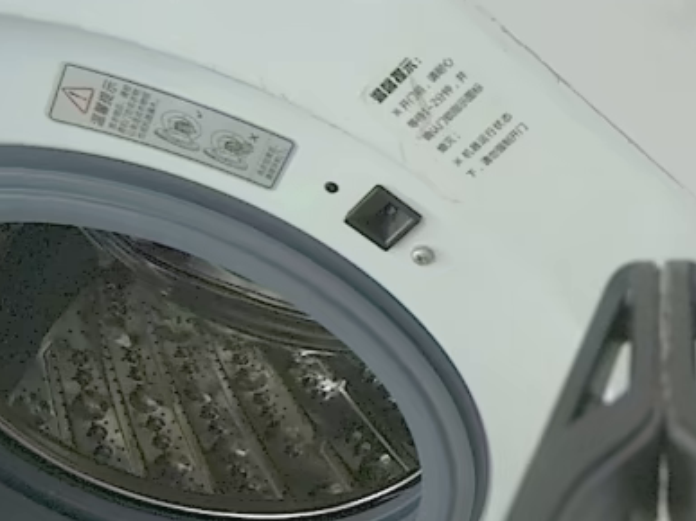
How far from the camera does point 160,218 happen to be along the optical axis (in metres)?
0.392

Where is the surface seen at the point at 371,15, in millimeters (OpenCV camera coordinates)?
(7, -79, 296)

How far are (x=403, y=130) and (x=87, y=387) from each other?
0.535 meters

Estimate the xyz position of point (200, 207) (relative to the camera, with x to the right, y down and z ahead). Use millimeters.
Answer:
(-54, -21, 387)

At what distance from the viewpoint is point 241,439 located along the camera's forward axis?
837 mm

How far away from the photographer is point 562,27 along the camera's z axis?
1.070 ft

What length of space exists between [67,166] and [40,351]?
384 millimetres

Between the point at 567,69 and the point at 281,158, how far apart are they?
0.117m

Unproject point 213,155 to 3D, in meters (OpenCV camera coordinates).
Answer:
(-0.048, -0.040, 0.369)

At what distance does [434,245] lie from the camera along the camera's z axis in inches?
14.57

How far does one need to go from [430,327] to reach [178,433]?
45.8 cm

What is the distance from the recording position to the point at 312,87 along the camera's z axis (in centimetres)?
31.6

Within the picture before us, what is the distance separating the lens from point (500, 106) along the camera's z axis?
0.995ft

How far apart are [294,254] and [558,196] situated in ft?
0.390

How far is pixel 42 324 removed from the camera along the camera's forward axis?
765mm

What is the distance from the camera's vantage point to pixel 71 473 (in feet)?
2.133

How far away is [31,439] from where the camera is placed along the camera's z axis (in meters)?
0.644
